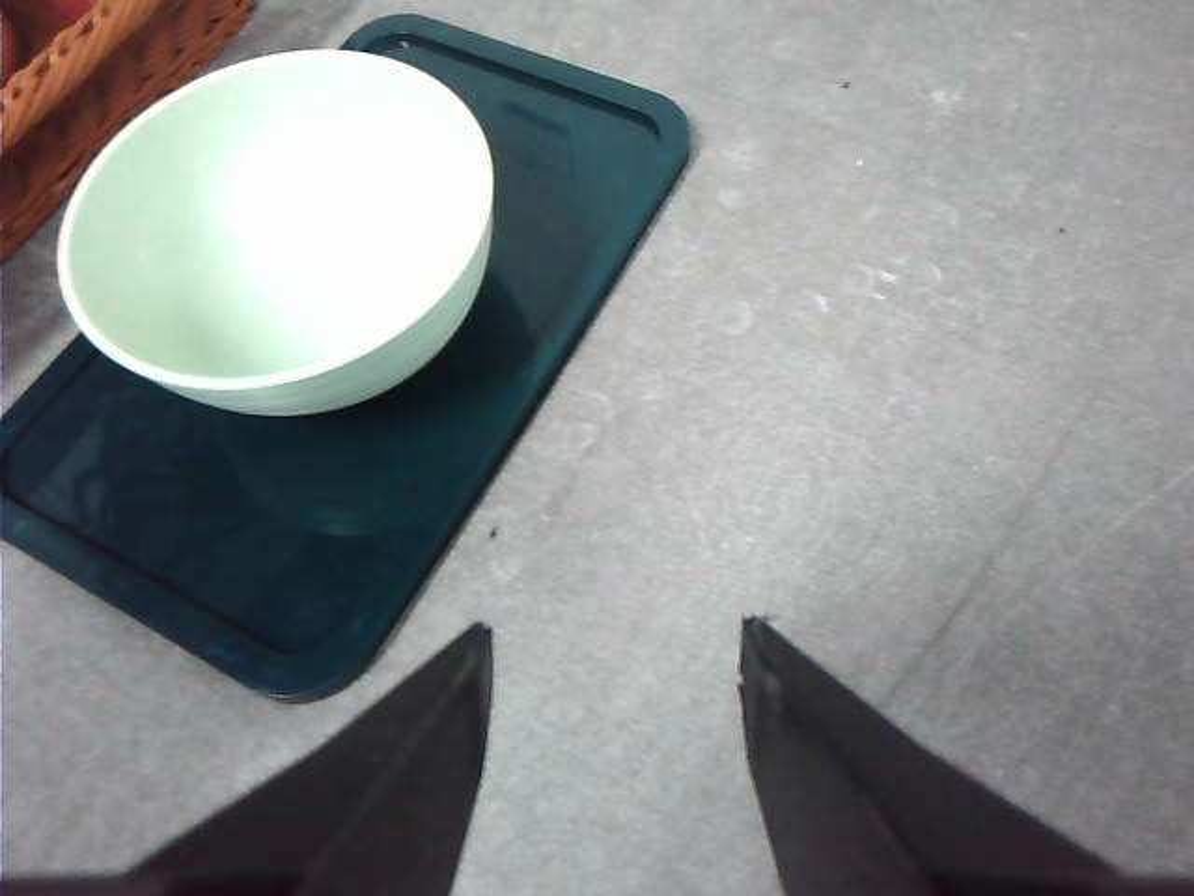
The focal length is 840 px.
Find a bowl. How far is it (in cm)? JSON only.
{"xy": [275, 238], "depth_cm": 31.0}
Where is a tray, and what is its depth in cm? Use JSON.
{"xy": [271, 542], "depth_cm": 27.5}
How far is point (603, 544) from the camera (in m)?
0.273
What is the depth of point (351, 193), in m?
0.312
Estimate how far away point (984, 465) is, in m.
0.279
